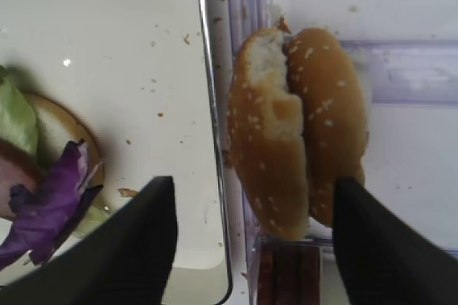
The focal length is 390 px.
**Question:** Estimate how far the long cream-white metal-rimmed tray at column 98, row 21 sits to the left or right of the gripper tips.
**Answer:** 8.3 centimetres left

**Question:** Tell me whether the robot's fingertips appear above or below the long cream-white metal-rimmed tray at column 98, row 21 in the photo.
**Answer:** below

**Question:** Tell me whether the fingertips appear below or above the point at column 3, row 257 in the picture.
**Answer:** above

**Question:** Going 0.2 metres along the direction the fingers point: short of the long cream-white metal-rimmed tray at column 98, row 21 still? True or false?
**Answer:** false

